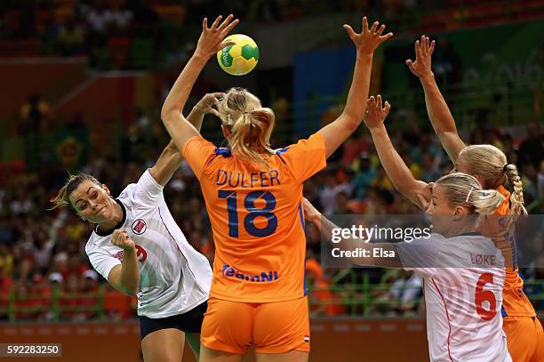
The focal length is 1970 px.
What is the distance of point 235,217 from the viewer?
9.40 meters

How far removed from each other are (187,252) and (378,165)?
53.8 feet

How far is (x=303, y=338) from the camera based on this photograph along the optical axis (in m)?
9.41

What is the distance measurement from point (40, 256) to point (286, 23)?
12.9 m

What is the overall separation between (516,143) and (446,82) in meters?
7.98

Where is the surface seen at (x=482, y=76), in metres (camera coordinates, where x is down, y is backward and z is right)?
(-1.79, -33.91, 3.62)

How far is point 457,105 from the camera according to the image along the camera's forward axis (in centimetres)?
3250

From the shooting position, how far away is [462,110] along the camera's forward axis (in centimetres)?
3041

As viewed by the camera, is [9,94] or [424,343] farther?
[9,94]

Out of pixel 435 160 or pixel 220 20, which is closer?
pixel 220 20

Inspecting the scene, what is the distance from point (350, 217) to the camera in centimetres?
1241

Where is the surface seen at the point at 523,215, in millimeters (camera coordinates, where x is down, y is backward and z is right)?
(190, -10812, 1377)

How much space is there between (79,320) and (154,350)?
524 inches

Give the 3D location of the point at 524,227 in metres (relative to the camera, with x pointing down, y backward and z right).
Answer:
(0.29, -12.48, 1.60)

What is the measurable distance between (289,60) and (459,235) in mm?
34510

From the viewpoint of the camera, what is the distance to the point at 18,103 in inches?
1923

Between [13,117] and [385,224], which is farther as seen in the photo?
[13,117]

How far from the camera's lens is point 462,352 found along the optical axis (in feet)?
29.9

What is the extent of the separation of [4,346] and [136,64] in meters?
24.0

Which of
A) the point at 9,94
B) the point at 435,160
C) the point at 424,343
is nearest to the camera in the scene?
the point at 424,343

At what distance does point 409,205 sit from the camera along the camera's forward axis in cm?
2525

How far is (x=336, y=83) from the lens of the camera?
39906 mm

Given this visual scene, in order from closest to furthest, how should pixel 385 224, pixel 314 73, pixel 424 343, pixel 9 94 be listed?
pixel 385 224, pixel 424 343, pixel 314 73, pixel 9 94
